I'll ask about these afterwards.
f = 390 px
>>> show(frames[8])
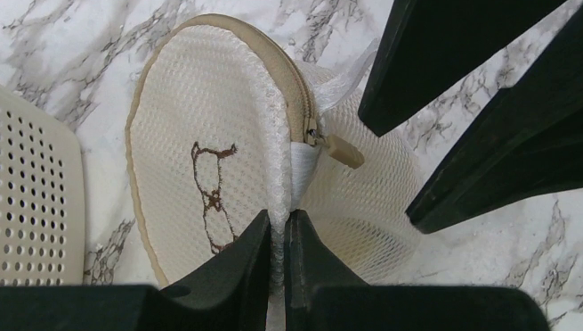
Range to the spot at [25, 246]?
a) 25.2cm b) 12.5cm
a) 25.2cm
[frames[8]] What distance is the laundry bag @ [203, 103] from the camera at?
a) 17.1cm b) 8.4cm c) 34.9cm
a) 17.1cm
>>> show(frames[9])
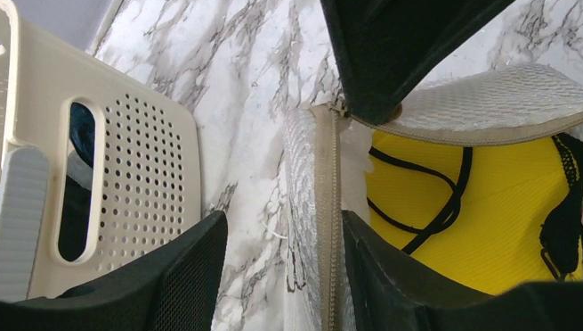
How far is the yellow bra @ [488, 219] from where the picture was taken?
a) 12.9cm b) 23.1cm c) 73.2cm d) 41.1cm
b) 23.1cm
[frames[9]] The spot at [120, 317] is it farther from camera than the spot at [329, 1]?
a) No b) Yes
a) No
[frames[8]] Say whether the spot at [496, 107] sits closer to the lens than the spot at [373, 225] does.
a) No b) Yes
b) Yes
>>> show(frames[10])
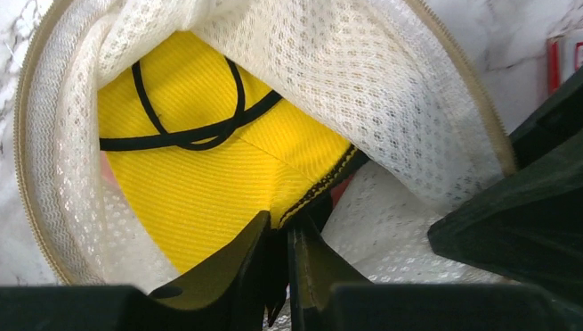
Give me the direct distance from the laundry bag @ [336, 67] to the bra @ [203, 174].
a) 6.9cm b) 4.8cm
a) 6.9cm
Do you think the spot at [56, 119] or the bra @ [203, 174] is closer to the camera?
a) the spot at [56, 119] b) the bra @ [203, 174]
a) the spot at [56, 119]
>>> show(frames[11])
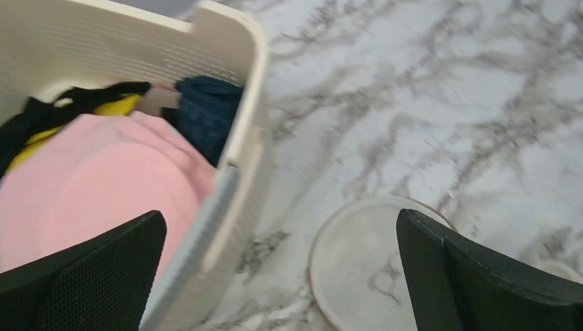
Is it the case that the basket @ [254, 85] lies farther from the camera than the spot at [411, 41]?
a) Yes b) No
b) No
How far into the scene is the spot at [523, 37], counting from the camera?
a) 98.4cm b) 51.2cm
b) 51.2cm
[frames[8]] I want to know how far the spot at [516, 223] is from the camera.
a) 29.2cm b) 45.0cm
a) 29.2cm
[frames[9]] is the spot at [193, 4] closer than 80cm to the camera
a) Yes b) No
a) Yes
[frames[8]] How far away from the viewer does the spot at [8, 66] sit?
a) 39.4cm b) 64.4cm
a) 39.4cm
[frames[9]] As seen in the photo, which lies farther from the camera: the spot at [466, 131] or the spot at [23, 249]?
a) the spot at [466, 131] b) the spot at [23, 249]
b) the spot at [23, 249]
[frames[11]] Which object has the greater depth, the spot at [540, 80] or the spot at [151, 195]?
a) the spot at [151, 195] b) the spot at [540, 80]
b) the spot at [540, 80]
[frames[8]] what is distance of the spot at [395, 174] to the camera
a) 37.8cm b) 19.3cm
b) 19.3cm
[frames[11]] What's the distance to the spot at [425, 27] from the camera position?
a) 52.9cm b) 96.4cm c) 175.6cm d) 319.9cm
a) 52.9cm
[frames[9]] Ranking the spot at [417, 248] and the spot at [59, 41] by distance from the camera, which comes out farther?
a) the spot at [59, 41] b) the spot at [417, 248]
a) the spot at [59, 41]
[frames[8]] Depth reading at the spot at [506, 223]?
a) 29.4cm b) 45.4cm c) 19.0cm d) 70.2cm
a) 29.4cm
